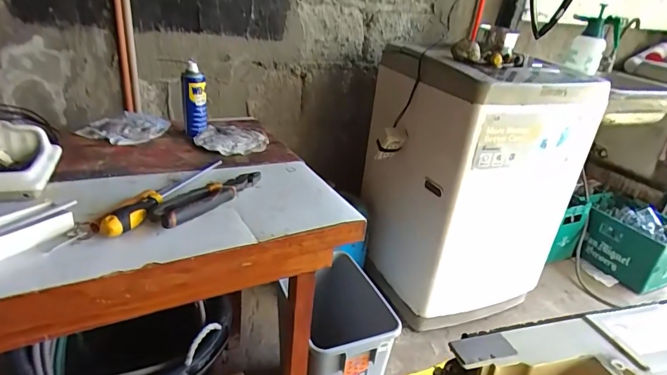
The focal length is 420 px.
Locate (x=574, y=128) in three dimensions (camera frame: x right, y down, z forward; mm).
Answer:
(729, -178, 1268)

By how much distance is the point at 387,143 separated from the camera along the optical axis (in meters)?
1.352

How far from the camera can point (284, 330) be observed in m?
0.981

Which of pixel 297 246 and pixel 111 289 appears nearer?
pixel 111 289

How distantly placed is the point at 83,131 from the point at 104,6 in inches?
18.53

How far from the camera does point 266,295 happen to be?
1619 mm

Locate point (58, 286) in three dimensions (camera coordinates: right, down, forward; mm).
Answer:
(-327, 117, 497)

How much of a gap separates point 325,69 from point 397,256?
2.365ft

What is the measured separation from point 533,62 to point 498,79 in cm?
22.6

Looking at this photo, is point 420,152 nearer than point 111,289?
No

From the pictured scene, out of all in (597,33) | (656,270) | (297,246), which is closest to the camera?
(297,246)

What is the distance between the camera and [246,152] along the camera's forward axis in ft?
2.910

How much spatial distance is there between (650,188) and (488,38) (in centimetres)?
124.0

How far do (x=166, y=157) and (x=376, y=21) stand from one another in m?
1.044

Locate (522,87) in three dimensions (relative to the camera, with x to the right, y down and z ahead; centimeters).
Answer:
(51.3, -27.3, 113.7)

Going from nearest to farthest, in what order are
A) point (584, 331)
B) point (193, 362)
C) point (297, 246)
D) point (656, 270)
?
point (584, 331), point (297, 246), point (193, 362), point (656, 270)

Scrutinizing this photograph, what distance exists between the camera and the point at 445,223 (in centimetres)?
129.8

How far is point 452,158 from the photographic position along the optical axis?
1.231m

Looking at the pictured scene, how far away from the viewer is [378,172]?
1.451 meters

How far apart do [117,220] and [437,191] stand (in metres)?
0.912

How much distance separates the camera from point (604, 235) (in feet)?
6.280

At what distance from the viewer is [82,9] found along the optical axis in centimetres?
117.2

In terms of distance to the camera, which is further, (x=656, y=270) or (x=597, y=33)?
(x=656, y=270)
